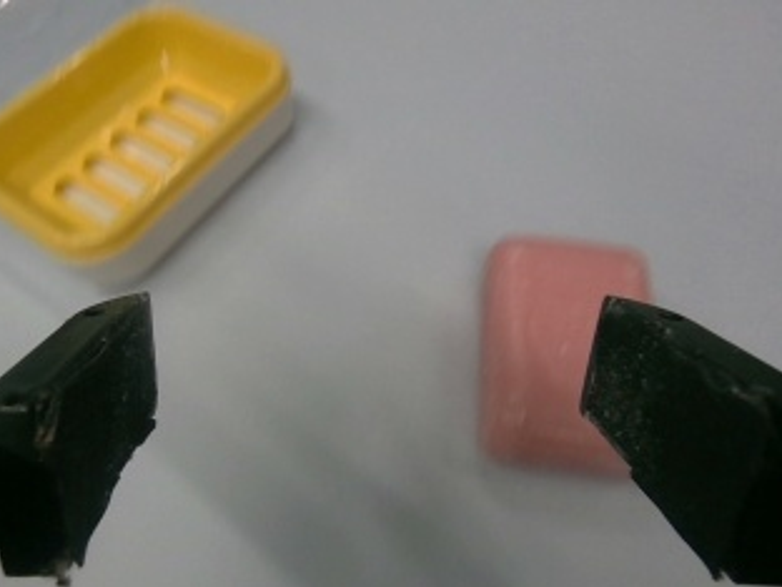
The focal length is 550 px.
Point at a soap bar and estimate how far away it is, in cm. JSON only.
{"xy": [550, 339], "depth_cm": 17.1}
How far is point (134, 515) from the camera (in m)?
0.182
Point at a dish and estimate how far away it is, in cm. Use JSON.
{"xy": [124, 139], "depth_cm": 25.5}
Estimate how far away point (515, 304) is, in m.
0.180
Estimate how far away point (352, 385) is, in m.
0.200
